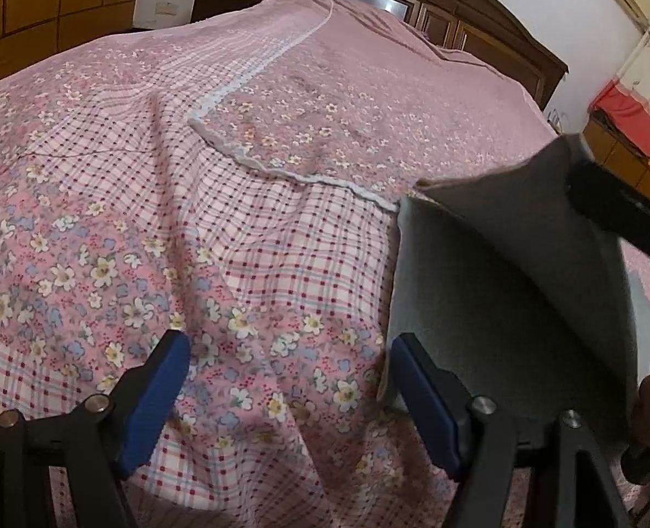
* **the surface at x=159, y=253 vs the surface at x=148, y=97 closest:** The surface at x=159, y=253.
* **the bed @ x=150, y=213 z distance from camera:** 0.173 m.
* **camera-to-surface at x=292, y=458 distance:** 0.133 m.
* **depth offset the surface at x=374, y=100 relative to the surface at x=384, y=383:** 0.238 m.
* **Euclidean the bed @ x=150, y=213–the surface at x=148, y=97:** 0.146 m.
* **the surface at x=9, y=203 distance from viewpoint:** 0.114 m.
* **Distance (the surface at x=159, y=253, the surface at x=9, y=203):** 0.093 m.
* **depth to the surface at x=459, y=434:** 0.071 m.
